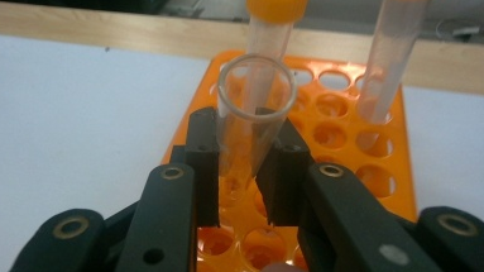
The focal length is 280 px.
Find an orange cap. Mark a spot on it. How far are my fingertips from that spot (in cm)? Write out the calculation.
Where the fingertips would meet: pixel (237, 155), depth: about 11.2 cm
Orange cap: pixel (276, 1), depth: about 9.0 cm
Forward = object depth - fingertip depth = 9.0 - 11.2 = -2.2 cm
Right of the fingertips: about 1.1 cm
Down from the fingertips: about -5.2 cm
Straight-line distance = sqrt(forward^2 + right^2 + down^2) = sqrt((-2.2)^2 + 1.1^2 + (-5.2)^2) = 5.8 cm
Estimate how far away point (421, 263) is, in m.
0.048
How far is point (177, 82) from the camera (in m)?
0.260
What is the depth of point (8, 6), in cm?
42.9
